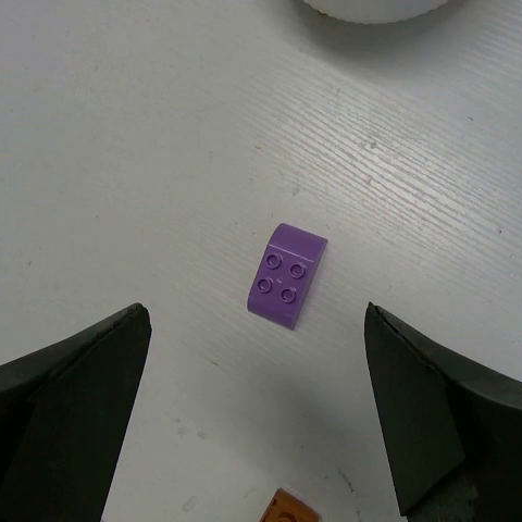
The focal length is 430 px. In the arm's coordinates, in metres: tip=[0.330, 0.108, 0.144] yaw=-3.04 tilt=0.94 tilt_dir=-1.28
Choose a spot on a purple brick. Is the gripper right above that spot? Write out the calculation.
Purple brick: at (294, 250)
Spot straight below the gripper: (316, 298)
Error right in the image ≈ -0.011 m
Error up in the image ≈ 0.030 m
Image right, in the arm's axes = (cos(yaw), sin(yaw)) = (cos(-3.04), sin(-3.04)) = (-0.995, -0.101)
Image up, in the arm's axes = (-sin(yaw), cos(yaw)) = (0.101, -0.995)
Move = error right · image right + error up · image up = -0.011 · (-0.995, -0.101) + 0.030 · (0.101, -0.995) = (0.014, -0.029) m
Goal = tip + move = (0.330, 0.108) + (0.014, -0.029) = (0.344, 0.079) m
Distance to move = √(0.014² + (-0.029)²) = 0.032 m
Lined up (within 0.02 m)? 0.032 ≥ 0.02, so no
